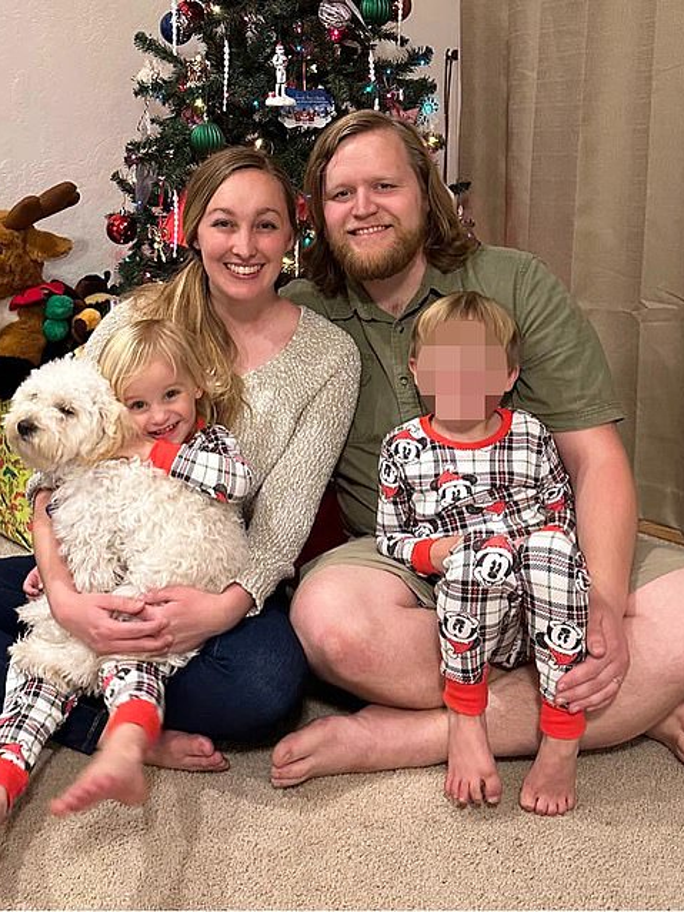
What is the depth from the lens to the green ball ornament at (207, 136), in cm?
242.0
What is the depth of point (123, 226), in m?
2.646
